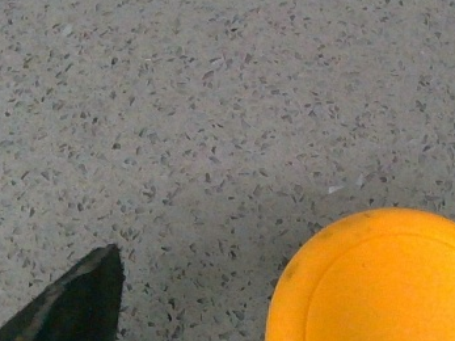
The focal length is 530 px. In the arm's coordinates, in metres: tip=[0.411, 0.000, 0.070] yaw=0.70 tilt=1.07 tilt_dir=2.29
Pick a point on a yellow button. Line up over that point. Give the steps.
Yellow button: pixel (411, 329)
Spot straight below the gripper: (310, 257)
Offset right in the image ~ 0.013 m
Offset up in the image ~ -0.019 m
Image right, in the arm's axes = (cos(yaw), sin(yaw)) = (cos(0.70), sin(0.70)) = (0.765, 0.644)
Image up, in the arm's axes = (-sin(yaw), cos(yaw)) = (-0.644, 0.765)
Move = offset right * image right + offset up * image up = 0.013 * (0.765, 0.644) + (-0.019) * (-0.644, 0.765) = (0.022, -0.006) m
New position = tip + move = (0.411, 0.000) + (0.022, -0.006) = (0.433, -0.006) m
Length of the move = sqrt(0.022**2 + (-0.006)**2) = 0.023 m
Lined up to begin with (within 0.02 m)? 0.023 >= 0.02, so no
